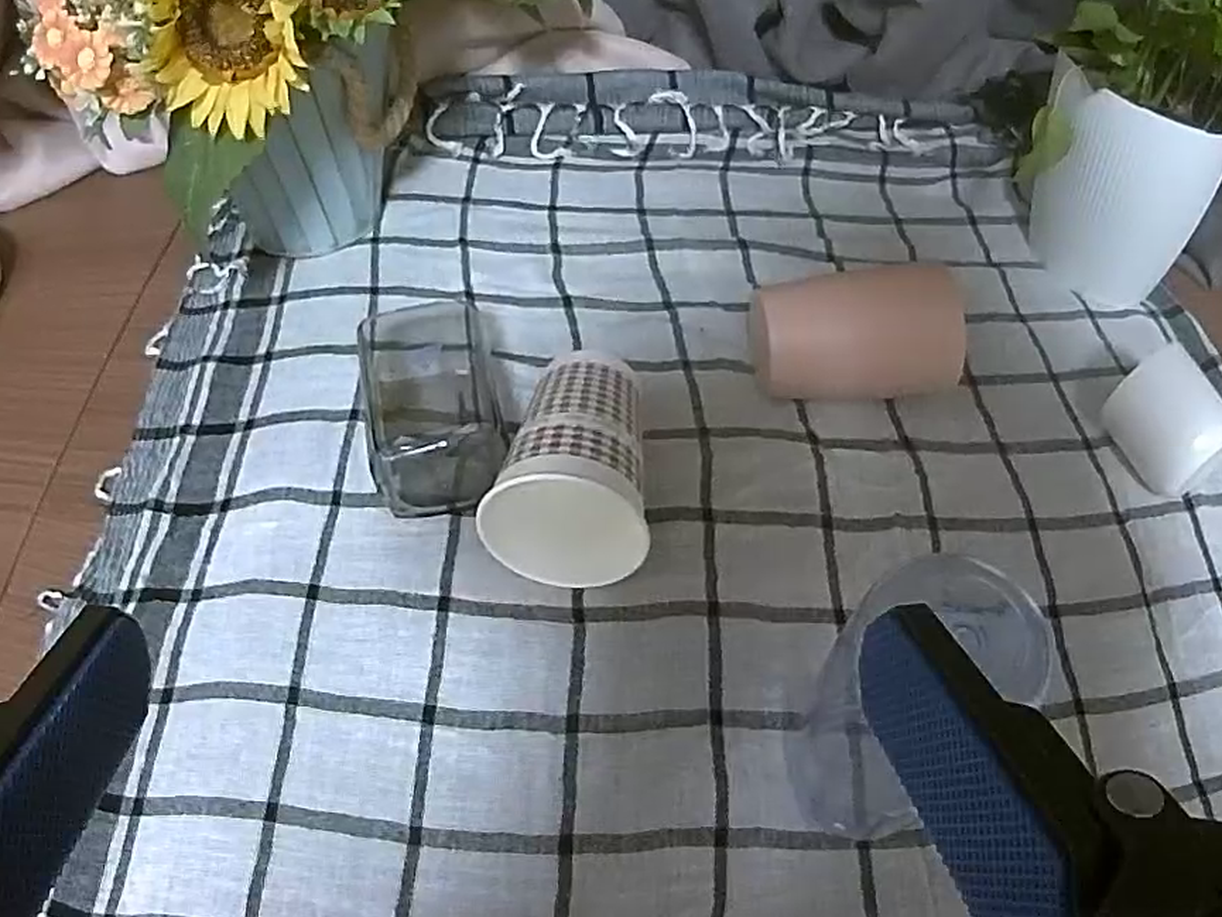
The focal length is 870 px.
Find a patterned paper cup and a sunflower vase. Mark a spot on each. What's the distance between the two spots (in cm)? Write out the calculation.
Patterned paper cup: at (572, 475), depth ≈ 34.1 cm
Sunflower vase: at (311, 171), depth ≈ 51.6 cm
Difference in the image plane ≈ 21.8 cm
Depth difference = 51.6 − 34.1 = 17.5 cm
Straight-line distance = √(difference in the image plane² + depth difference²) = √(21.8² + 17.5²) = 28.0 cm
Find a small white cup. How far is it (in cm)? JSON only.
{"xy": [1169, 414], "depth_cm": 36.2}
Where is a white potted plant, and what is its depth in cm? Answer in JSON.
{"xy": [1130, 206], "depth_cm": 43.9}
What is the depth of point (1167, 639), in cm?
32.3
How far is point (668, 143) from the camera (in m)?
0.629
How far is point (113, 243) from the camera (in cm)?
61.2
